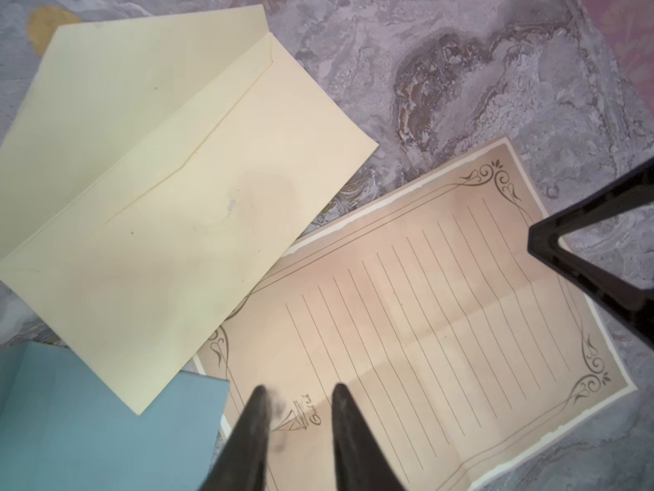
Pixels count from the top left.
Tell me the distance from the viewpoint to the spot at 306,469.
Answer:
17.1 centimeters
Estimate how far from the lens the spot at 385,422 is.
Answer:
18.9 centimeters
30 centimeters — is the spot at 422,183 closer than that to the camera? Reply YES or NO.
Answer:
YES
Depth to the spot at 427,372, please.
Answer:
20.1 centimeters
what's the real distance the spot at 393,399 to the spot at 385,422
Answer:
1.4 centimeters
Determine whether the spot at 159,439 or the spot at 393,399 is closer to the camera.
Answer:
the spot at 159,439
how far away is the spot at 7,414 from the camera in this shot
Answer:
13.1 centimeters
